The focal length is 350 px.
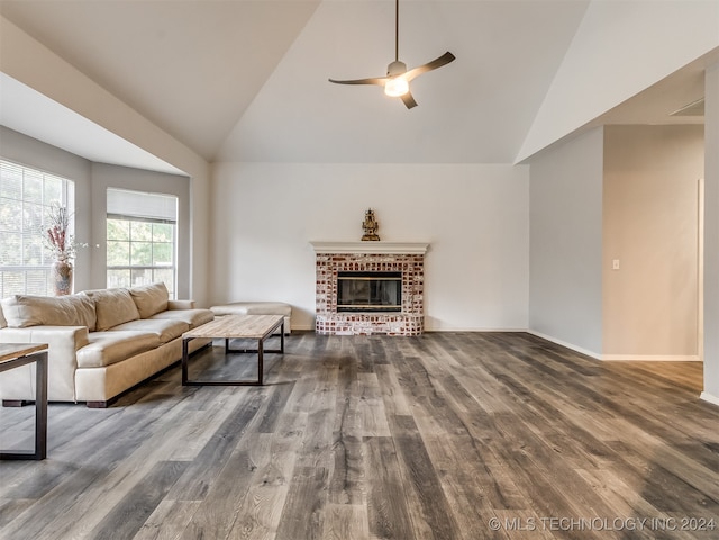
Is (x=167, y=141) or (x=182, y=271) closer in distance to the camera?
(x=167, y=141)

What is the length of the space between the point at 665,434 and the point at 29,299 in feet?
16.1

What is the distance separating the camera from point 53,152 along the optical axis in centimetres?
420

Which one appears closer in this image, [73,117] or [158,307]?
[73,117]

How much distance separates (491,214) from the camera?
6094 mm

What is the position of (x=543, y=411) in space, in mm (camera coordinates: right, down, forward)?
(1423, 1092, 2746)

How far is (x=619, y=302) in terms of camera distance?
13.9ft

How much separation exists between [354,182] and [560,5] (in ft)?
11.4

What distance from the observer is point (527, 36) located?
429cm

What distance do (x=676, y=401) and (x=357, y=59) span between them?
4.86 m

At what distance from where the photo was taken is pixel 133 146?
13.5 feet

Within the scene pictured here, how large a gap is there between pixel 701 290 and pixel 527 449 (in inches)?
149

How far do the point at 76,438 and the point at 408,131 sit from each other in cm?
522

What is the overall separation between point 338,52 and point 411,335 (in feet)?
13.6

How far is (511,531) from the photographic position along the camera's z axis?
149 cm

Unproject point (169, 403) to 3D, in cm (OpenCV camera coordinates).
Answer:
(-153, 107, 286)

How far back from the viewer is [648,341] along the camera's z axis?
13.9 feet

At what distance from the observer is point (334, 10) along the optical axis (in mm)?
4055

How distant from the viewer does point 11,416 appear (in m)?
2.57

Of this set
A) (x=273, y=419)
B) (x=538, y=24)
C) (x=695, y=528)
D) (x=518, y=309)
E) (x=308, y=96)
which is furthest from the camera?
(x=518, y=309)

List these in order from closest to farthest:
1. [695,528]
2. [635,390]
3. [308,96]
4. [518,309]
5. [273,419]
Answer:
[695,528]
[273,419]
[635,390]
[308,96]
[518,309]

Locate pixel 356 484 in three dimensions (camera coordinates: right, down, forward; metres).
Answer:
(-0.01, 1.09, 1.80)

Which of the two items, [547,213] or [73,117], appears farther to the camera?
[547,213]
